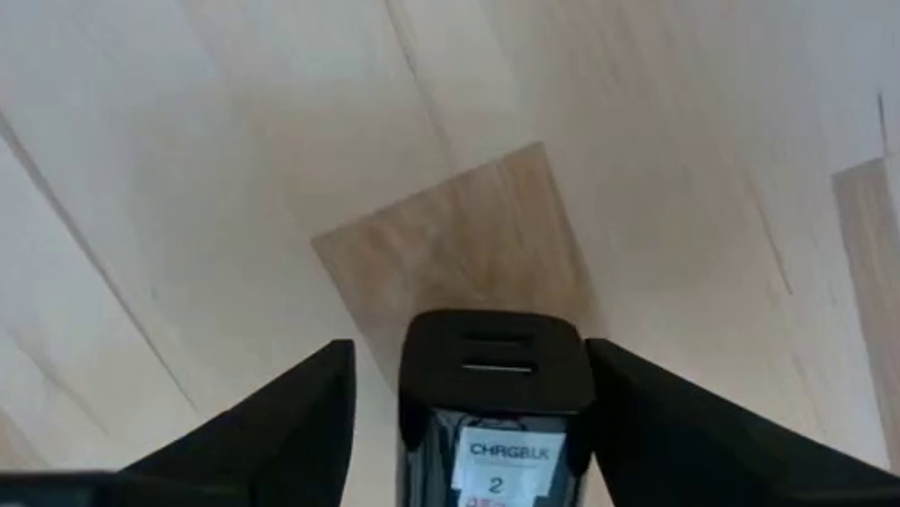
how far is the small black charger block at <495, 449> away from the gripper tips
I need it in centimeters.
2.4 cm.
